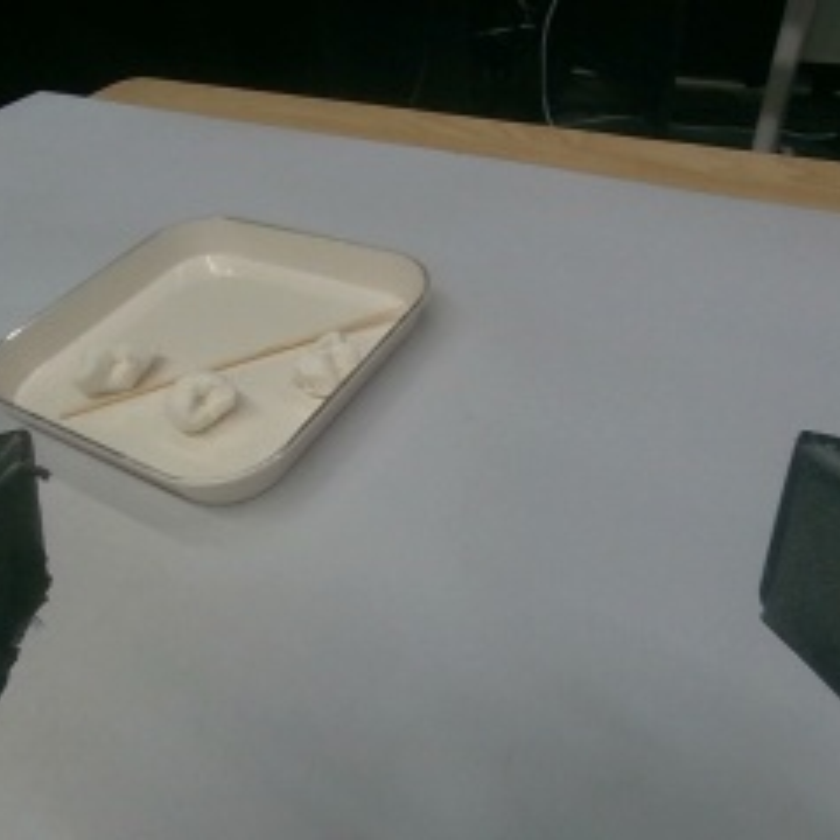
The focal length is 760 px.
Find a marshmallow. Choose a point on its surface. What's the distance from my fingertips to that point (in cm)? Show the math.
Where the fingertips would meet: at (384, 464), depth ≈ 11.2 cm
Marshmallow: at (204, 393), depth ≈ 29.1 cm
Ahead = object depth - fingertip depth = 29.1 - 11.2 = 17.9 cm
Right of the fingertips ≈ -5.4 cm
Down from the fingertips ≈ -1.6 cm
Straight-line distance = sqrt(ahead^2 + right^2 + down^2) = sqrt(17.9^2 + (-5.4)^2 + (-1.6)^2) = 18.8 cm
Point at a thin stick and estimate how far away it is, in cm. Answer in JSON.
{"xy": [236, 362], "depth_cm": 31.6}
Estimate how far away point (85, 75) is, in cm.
111.5
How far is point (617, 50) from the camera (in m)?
1.671
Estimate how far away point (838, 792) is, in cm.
16.9
